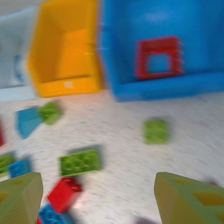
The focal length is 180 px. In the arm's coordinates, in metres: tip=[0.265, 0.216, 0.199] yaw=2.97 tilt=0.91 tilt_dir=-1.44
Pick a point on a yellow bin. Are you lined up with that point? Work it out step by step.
Yellow bin: at (67, 42)
Going straight down, the gripper lands at: (146, 187)
Offset right in the image: about -0.132 m
Offset up in the image: about 0.292 m
Image right, in the arm's axes = (cos(yaw), sin(yaw)) = (cos(2.97), sin(2.97)) = (-0.985, 0.171)
Image up, in the arm's axes = (-sin(yaw), cos(yaw)) = (-0.171, -0.985)
Move = offset right * image right + offset up * image up = -0.132 * (-0.985, 0.171) + 0.292 * (-0.171, -0.985) = (0.080, -0.310) m
Target = tip + move = (0.265, 0.216) + (0.080, -0.310) = (0.345, -0.094) m
Length of the move = sqrt(0.080^2 + (-0.310)^2) = 0.320 m
Lined up (within 0.02 m)? 0.320 >= 0.02, so no
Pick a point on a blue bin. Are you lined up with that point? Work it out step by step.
Blue bin: at (169, 90)
Going straight down, the gripper lands at: (146, 187)
Offset right in the image: about 0.049 m
Offset up in the image: about 0.115 m
Image right, in the arm's axes = (cos(yaw), sin(yaw)) = (cos(2.97), sin(2.97)) = (-0.985, 0.171)
Image up, in the arm's axes = (-sin(yaw), cos(yaw)) = (-0.171, -0.985)
Move = offset right * image right + offset up * image up = 0.049 * (-0.985, 0.171) + 0.115 * (-0.171, -0.985) = (-0.068, -0.105) m
Target = tip + move = (0.265, 0.216) + (-0.068, -0.105) = (0.197, 0.111) m
Length of the move = sqrt((-0.068)^2 + (-0.105)^2) = 0.125 m
Lined up (within 0.02 m)? 0.125 >= 0.02, so no
